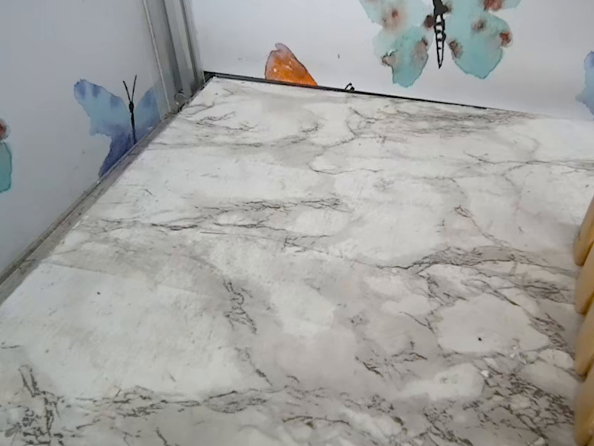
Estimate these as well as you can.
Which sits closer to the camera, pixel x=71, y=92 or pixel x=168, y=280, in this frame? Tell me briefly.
Pixel x=168, y=280, I think.
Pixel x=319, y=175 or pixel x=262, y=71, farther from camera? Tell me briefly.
Pixel x=262, y=71, I'd say.
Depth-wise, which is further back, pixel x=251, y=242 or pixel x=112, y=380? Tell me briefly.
Probably pixel x=251, y=242.
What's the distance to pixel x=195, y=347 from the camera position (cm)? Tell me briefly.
Roughly 25.7 cm.
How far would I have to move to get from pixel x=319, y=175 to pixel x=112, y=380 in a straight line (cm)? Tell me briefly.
Around 18.6 cm, point to point.
